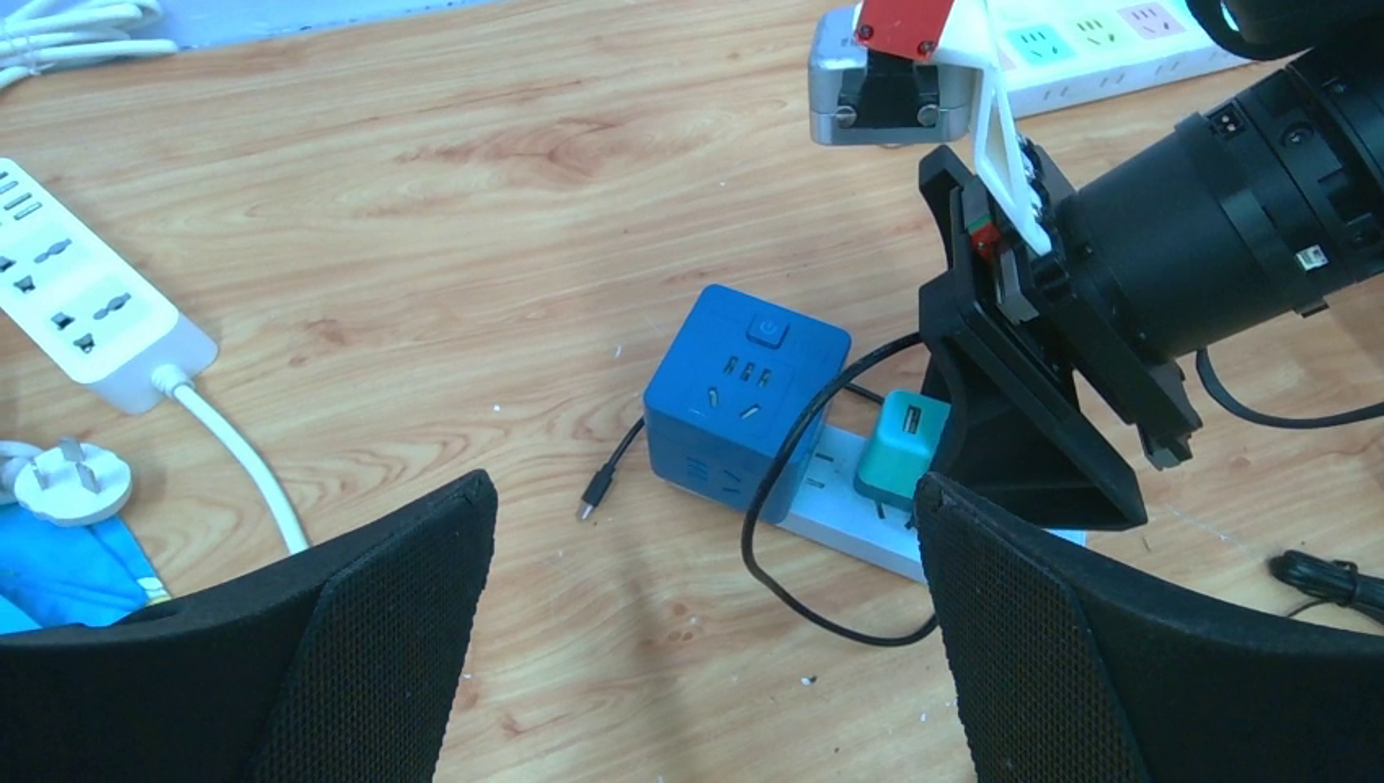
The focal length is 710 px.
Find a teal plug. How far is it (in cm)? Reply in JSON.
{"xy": [896, 460], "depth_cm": 25.5}
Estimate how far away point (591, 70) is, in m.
0.448
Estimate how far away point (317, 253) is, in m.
0.372
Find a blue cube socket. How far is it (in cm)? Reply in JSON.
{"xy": [751, 359], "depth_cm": 24.9}
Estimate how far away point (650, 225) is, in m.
0.389
